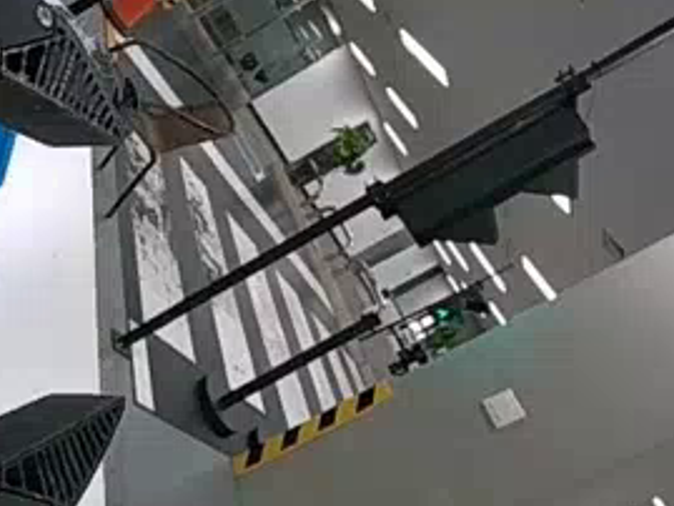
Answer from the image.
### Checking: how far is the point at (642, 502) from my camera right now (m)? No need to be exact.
From the lens, the point at (642, 502) is about 2.32 meters away.

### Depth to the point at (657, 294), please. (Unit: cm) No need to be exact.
In this image, the depth of the point at (657, 294) is roughly 216 centimeters.

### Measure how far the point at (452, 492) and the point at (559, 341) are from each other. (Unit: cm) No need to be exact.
The distance of the point at (452, 492) from the point at (559, 341) is about 73 centimeters.

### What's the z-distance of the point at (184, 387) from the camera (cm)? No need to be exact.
The point at (184, 387) is at a depth of 241 centimeters.

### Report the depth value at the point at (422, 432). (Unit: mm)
The point at (422, 432) lies at roughly 2191 millimeters from the camera.

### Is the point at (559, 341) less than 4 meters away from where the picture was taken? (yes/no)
Yes

